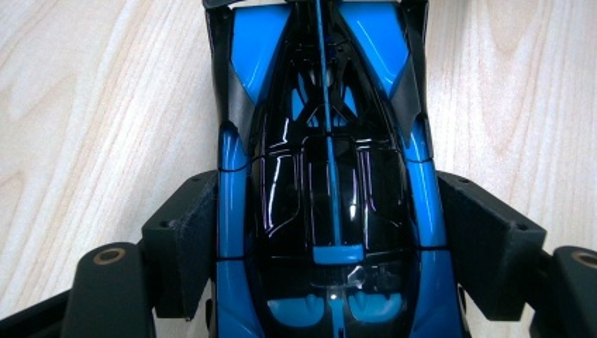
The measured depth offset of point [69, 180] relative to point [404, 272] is 38mm.
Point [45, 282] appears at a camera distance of 102mm.
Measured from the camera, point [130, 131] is 116mm away.
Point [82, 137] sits 115mm from the camera.
